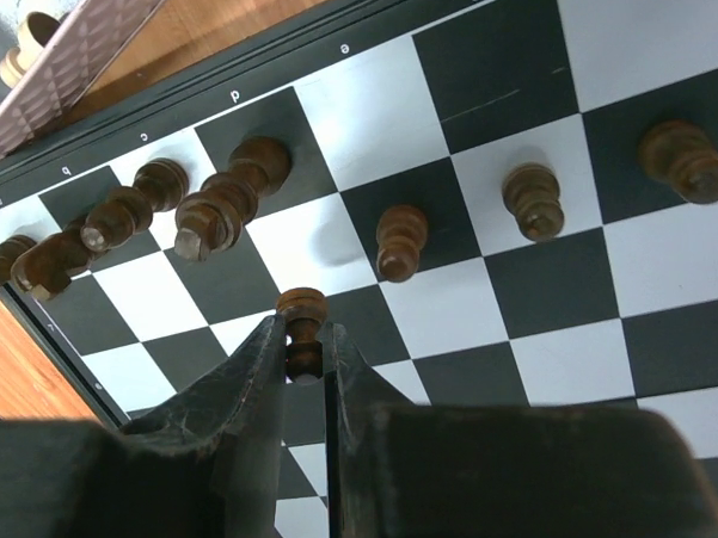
Query: Give the depth of the spot at pixel (349, 234) relative to the camera.
(A) 34.5 cm
(B) 16.9 cm
Result: B
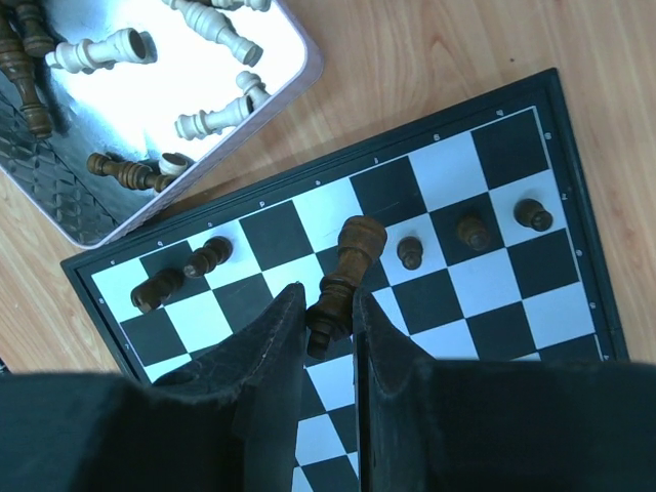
Query: Give the depth of the spot at pixel (273, 288) relative to the camera.
(A) 48.1 cm
(B) 83.7 cm
(C) 145.9 cm
(D) 27.6 cm
Result: D
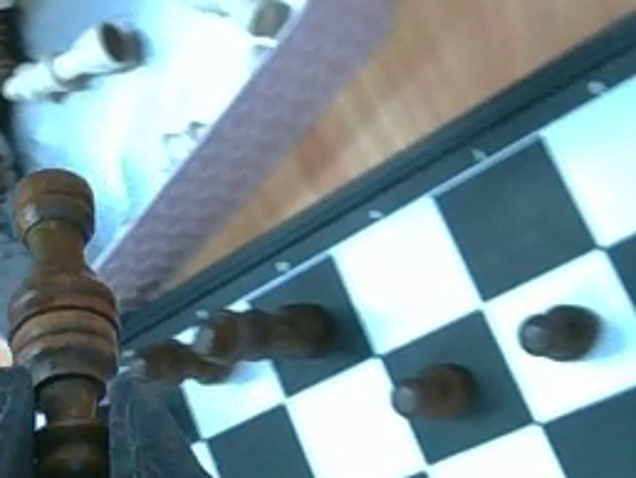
Query: Give the depth of the spot at pixel (80, 80) relative to the camera.
(A) 62.1 cm
(B) 26.1 cm
(C) 40.3 cm
Result: C
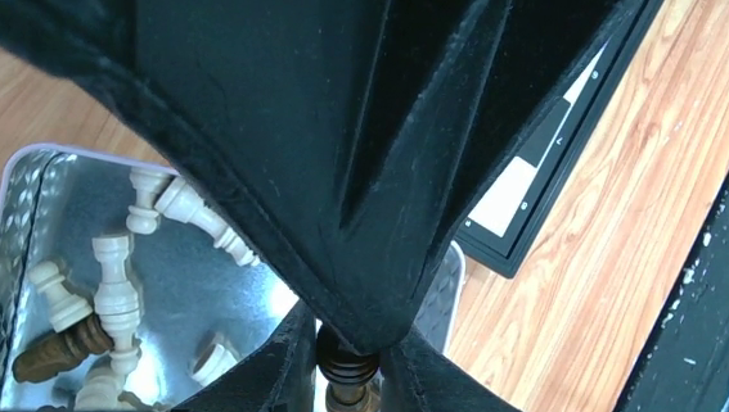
Query: Give the depth of the spot at pixel (617, 385) relative to the camera.
(A) 21.7 cm
(B) 30.7 cm
Result: B
